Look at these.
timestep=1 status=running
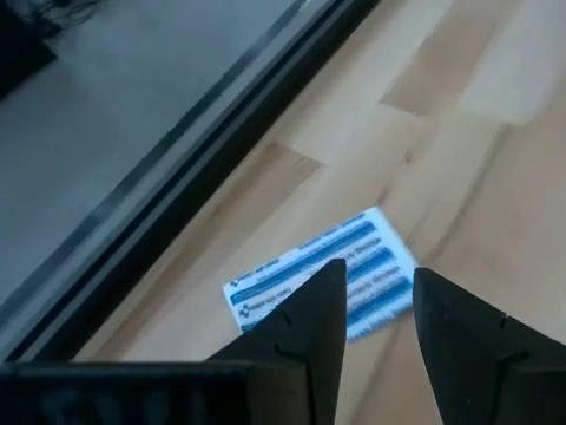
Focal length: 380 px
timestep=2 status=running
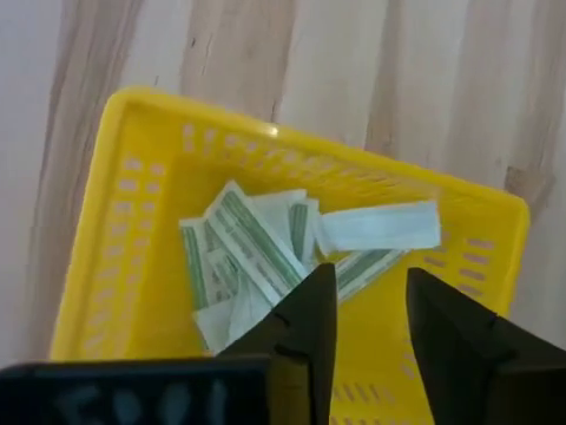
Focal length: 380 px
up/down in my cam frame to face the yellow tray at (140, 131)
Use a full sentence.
In the wrist camera frame, the gripper points at the yellow tray at (140, 131) by going up.
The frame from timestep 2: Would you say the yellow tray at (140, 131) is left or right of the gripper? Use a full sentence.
The yellow tray at (140, 131) is positioned to the gripper's left.
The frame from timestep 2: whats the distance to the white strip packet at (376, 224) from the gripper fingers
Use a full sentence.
Measured from the fingertips, the white strip packet at (376, 224) is 5.8 centimeters away.
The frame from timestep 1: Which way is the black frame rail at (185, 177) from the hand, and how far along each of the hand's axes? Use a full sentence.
The three-part move needed to put the fingertips on the black frame rail at (185, 177) is 10.2 centimeters to the left, 0.0 centimeters up and 12.0 centimeters forward.
